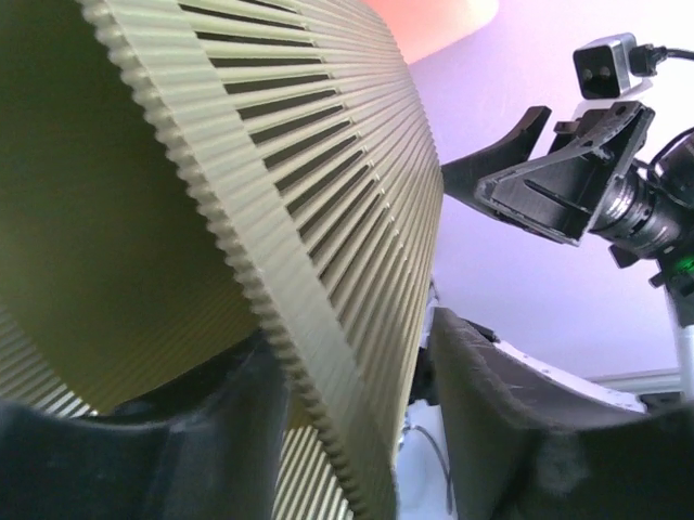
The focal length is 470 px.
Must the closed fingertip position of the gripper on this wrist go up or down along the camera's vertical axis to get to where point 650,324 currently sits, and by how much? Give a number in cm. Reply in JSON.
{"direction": "down", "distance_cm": 8.9}

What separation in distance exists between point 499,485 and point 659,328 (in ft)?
2.76

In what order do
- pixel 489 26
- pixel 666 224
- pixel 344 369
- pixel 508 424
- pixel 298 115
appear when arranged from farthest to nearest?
pixel 489 26 > pixel 666 224 > pixel 298 115 > pixel 344 369 > pixel 508 424

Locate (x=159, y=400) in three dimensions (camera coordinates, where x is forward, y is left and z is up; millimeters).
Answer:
(79, 31, -23)

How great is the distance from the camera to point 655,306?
736 millimetres

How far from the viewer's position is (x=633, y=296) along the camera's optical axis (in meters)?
0.74

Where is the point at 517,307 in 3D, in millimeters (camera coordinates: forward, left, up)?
(820, -307, -85)

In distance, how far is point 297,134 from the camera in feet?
0.34

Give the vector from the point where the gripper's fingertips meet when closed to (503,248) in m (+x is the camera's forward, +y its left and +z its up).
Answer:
(0.642, -0.266, 0.038)

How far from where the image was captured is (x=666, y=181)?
344 mm

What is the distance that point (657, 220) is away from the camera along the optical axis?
1.151 feet

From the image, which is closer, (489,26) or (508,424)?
(508,424)

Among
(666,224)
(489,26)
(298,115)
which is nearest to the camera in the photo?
(298,115)

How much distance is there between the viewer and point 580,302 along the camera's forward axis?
0.78 metres

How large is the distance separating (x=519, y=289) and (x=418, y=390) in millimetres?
358

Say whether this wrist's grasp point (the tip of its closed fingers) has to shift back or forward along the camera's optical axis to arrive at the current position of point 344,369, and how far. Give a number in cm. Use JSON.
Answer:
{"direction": "back", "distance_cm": 6.0}

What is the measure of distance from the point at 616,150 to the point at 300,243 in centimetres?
28.9

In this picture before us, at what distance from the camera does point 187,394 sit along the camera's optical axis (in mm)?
81

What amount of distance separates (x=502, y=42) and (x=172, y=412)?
743 millimetres

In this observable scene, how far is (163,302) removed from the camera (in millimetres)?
213

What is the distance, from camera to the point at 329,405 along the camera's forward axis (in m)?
0.08

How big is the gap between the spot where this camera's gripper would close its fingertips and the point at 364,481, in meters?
0.07

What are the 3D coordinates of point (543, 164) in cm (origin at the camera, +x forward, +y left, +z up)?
(29.8, -12.9, 6.3)

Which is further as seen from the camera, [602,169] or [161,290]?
[602,169]

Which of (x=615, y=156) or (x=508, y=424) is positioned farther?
(x=615, y=156)

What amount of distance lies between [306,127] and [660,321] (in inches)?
32.78

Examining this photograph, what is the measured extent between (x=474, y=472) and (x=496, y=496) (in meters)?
0.01
